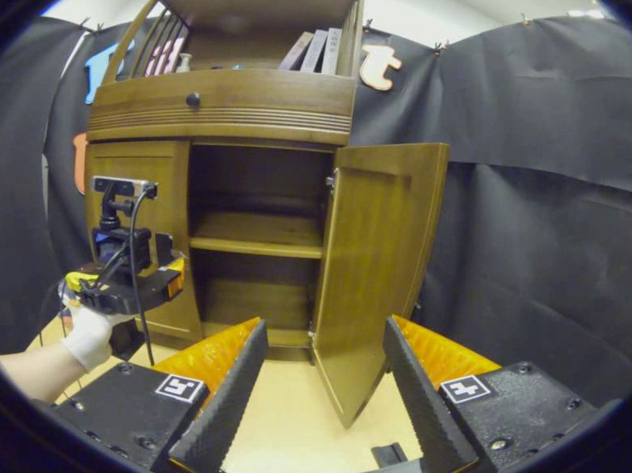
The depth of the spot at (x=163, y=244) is 414 mm.
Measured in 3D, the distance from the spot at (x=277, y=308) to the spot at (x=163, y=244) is 429 mm.
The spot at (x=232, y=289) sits 814 mm from the camera.
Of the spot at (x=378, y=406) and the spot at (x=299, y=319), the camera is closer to the spot at (x=378, y=406).
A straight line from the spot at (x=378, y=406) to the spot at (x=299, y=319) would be 353 mm long.
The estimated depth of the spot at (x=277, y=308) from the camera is 738 mm.
